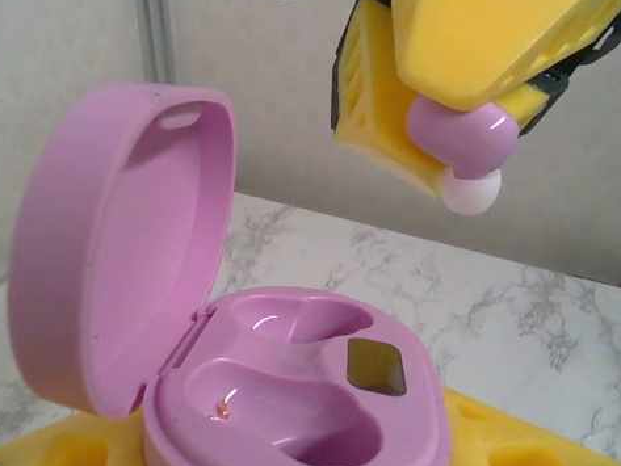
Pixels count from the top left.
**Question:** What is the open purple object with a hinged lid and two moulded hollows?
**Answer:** An earbud charging case

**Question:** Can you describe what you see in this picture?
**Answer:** A yellow gripper holds a purple earbud above an open, empty purple charging case, with a white marbled surface and a pale wall behind.

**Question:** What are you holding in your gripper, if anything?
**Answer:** A purple earbud with a white tip

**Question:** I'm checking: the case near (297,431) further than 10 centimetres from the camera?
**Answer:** No

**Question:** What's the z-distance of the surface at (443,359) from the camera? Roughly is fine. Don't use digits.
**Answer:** Fifty-two centimetres

